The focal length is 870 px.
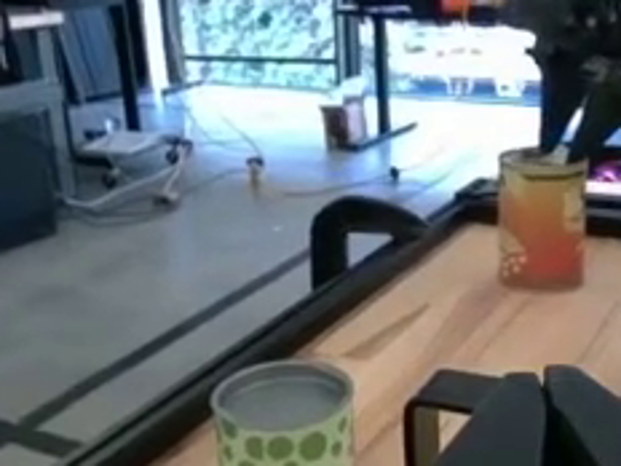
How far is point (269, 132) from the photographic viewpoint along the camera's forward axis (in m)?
4.807

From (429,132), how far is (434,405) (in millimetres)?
4583

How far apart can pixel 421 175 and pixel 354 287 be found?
3.290 meters

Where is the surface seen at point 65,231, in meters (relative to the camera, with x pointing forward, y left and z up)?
(3.506, 0.907, 0.002)

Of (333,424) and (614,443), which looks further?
(333,424)

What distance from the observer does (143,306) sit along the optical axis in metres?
2.756

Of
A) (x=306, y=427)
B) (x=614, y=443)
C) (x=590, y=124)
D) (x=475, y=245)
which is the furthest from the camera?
(x=475, y=245)

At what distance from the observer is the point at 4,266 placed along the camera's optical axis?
3.187 meters

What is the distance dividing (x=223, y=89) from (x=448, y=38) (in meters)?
1.423

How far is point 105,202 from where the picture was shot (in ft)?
12.012

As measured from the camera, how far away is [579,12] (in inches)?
22.12

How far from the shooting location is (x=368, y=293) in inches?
25.70

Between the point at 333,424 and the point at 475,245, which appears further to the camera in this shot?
the point at 475,245

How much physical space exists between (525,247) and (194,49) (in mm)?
4784

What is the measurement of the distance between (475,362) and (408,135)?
4163mm

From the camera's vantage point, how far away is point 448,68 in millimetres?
4644

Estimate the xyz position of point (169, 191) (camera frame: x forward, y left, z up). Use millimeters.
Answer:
(3818, 568, 173)

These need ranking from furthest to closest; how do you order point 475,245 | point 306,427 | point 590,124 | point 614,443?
point 475,245 > point 590,124 > point 306,427 > point 614,443

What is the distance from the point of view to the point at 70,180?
378.9 centimetres

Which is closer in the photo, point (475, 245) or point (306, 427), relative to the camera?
point (306, 427)

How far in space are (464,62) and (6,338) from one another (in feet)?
9.405

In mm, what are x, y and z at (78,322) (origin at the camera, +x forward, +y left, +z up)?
(2679, 658, -264)

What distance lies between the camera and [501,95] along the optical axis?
456.0cm
